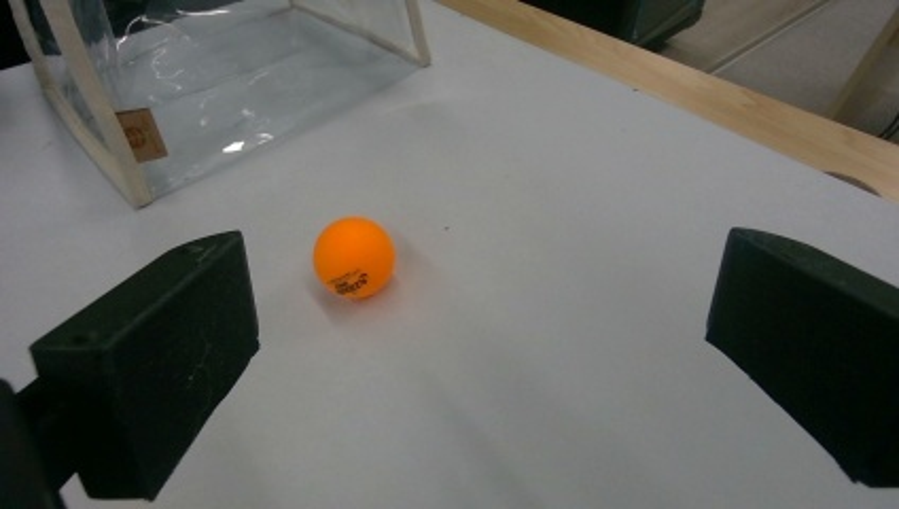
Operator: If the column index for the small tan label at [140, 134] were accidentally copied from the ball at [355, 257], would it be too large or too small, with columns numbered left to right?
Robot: Too large.
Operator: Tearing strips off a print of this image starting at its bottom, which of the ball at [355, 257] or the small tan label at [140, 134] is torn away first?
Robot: The ball.
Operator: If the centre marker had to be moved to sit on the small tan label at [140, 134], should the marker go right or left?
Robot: Left.
